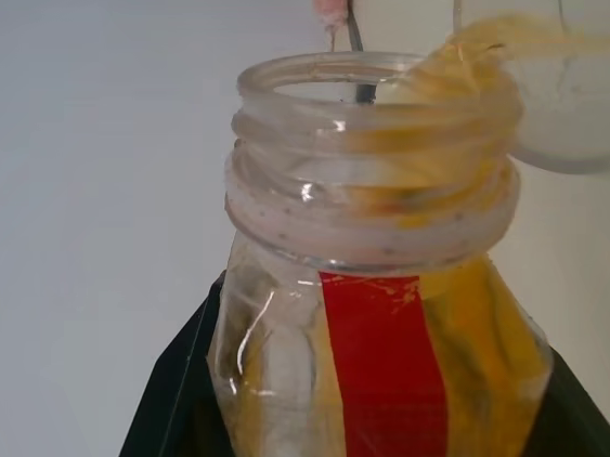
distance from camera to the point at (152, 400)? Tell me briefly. The point at (152, 400) sits about 6.1 cm away.
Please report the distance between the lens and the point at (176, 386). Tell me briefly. 6.2 cm.
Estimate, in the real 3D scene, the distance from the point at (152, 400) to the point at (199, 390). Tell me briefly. Straight line: 0.7 cm.
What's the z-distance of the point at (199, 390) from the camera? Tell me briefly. That's 6.2 cm.
